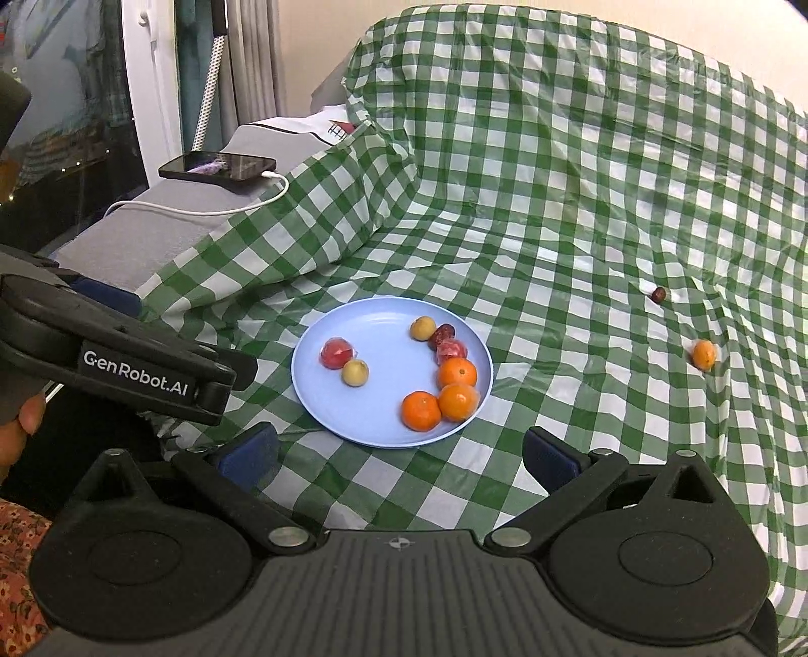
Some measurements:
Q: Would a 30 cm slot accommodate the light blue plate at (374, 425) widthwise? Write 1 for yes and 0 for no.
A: 1
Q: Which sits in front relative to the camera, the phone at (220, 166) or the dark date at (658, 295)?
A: phone
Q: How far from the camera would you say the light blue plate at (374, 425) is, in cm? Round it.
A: 34
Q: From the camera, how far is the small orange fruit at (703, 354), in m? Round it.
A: 0.38
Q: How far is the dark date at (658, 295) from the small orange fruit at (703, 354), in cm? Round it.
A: 13
